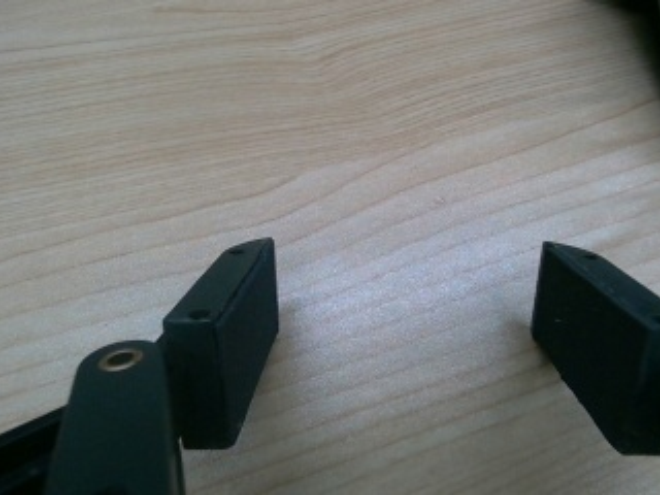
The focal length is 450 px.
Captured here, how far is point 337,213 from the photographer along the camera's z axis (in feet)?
0.424

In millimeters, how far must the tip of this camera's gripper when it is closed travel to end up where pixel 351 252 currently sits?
17

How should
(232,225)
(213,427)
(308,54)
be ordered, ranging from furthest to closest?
(308,54) → (232,225) → (213,427)

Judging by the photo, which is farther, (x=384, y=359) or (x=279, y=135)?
(x=279, y=135)

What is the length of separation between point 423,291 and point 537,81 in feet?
0.299

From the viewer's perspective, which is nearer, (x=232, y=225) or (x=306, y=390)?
(x=306, y=390)

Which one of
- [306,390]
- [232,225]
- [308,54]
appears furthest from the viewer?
[308,54]

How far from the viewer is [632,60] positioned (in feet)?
0.506

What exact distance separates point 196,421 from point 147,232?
0.073 metres

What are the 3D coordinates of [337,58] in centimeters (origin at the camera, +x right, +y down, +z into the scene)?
(0.3, -6.7, 16.0)

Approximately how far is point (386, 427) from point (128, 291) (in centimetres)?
7.4

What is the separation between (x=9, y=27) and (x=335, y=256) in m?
0.156

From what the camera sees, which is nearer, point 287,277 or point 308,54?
point 287,277

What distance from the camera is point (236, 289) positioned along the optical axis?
0.247 ft

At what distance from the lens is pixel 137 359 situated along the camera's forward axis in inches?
2.63

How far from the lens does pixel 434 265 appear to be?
120 mm

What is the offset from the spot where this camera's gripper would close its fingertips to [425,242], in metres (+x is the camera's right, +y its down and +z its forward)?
(0.009, -0.009, 0.011)

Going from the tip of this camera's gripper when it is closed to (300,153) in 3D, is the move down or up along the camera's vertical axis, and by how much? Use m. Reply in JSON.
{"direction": "up", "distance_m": 0.037}

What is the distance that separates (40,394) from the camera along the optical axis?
10.9 centimetres

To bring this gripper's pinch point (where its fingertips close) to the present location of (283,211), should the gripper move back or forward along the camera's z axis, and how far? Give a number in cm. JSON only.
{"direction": "forward", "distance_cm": 1.8}

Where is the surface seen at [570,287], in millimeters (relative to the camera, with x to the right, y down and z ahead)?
(44, 7, 78)

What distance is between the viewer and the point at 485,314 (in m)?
0.113

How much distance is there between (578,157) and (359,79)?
0.077 metres

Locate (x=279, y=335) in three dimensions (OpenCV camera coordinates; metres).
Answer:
(-0.012, 0.022, 0.113)

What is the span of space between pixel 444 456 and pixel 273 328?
0.048 metres

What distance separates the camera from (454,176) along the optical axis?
13.4cm

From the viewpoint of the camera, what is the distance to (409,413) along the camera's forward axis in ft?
0.336
